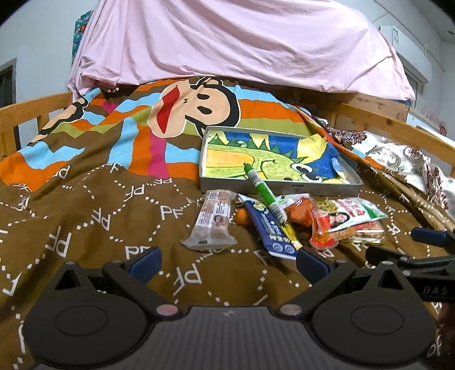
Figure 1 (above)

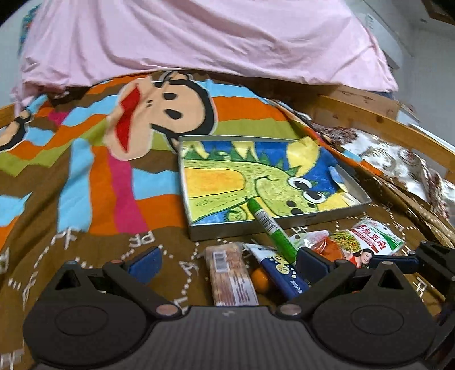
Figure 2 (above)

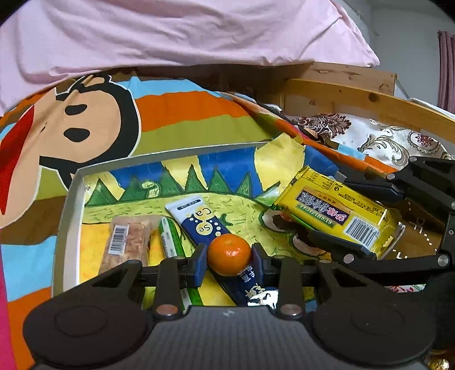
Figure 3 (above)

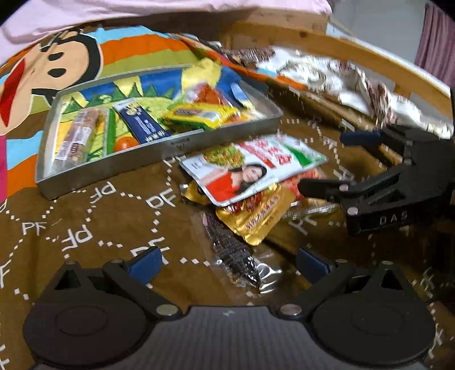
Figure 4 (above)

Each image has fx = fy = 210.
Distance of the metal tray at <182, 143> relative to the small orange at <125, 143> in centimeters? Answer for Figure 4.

About 7 centimeters.

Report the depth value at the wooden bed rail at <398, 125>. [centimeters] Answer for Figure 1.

About 50 centimeters.

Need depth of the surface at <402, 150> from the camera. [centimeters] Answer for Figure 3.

About 32 centimeters.

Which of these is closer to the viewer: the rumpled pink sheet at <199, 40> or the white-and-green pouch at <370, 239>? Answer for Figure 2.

The white-and-green pouch.

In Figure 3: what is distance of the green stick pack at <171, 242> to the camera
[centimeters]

About 18 centimeters.

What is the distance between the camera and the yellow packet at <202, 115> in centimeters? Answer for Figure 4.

About 25 centimeters.

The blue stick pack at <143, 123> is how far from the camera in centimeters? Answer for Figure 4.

About 27 centimeters.

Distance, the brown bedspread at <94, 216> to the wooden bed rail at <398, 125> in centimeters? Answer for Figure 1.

About 82 centimeters.

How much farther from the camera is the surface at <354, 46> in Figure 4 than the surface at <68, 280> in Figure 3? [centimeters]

22 centimeters.

